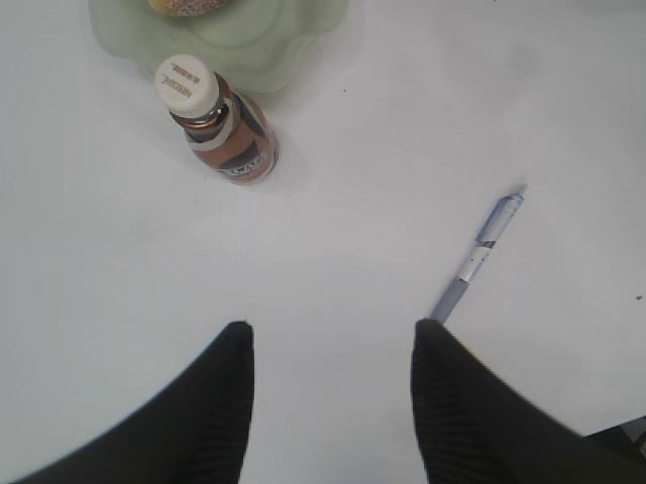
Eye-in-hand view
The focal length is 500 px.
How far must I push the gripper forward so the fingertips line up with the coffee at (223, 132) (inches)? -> Approx. 8.3 inches
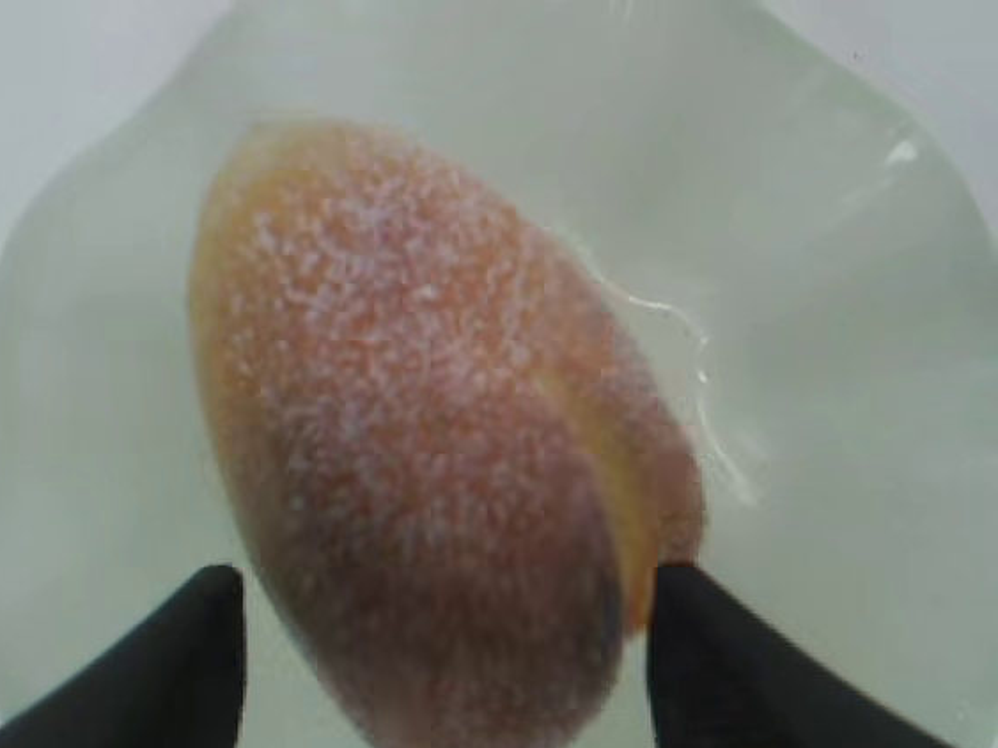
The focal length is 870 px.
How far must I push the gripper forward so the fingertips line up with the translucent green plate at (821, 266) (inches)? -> Approx. 3.7 inches
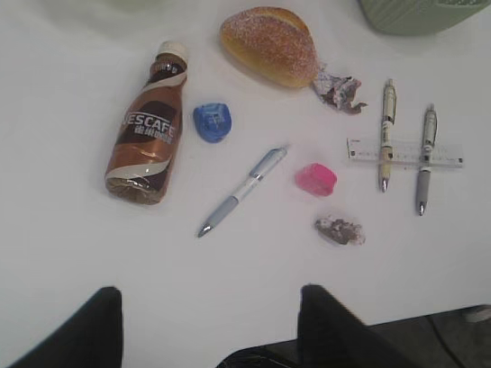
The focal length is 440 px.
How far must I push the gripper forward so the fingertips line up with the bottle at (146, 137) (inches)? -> Approx. 11.3 inches
